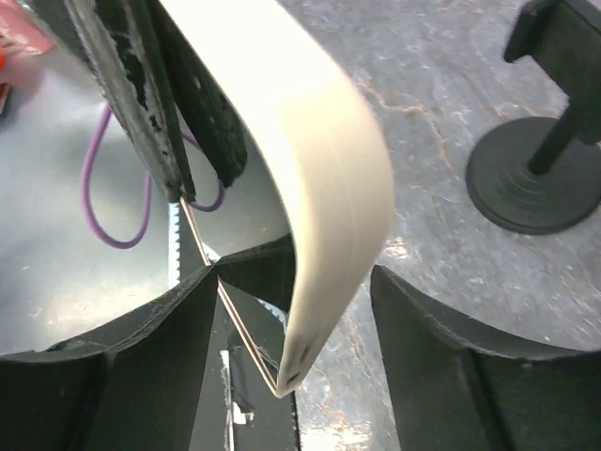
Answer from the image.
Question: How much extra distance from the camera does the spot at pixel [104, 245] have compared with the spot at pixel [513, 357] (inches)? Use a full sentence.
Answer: Behind the spot at pixel [513, 357], at a greater camera distance, sits the spot at pixel [104, 245], by 15.3 inches.

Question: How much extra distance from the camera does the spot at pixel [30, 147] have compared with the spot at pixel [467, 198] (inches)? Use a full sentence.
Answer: Behind the spot at pixel [467, 198], at a greater camera distance, sits the spot at pixel [30, 147], by 7.9 inches.

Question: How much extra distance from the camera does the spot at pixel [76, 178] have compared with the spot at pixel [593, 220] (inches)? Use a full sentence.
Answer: Behind the spot at pixel [593, 220], at a greater camera distance, sits the spot at pixel [76, 178], by 7.4 inches.

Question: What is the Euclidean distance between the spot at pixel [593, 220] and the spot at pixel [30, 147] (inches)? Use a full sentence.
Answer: The distance separating the spot at pixel [593, 220] and the spot at pixel [30, 147] is roughly 27.7 inches.

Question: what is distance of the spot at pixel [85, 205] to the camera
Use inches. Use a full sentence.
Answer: The distance from the camera to the spot at pixel [85, 205] comes out to 18.5 inches.

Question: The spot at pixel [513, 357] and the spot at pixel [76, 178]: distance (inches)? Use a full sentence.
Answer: The distance from the spot at pixel [513, 357] to the spot at pixel [76, 178] is 22.1 inches.

